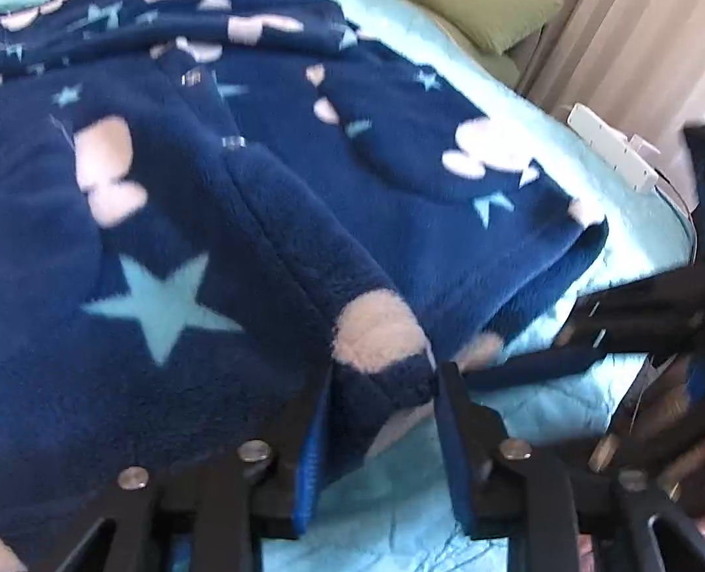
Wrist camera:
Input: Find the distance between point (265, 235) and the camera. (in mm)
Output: 149 mm
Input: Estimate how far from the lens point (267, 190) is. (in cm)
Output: 15.9 cm
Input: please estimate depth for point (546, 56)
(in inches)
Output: 41.6 in
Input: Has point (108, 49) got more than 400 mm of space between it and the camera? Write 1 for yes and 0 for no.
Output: 0
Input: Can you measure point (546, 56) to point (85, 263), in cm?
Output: 138.8 cm
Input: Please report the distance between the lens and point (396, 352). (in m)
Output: 0.126 m
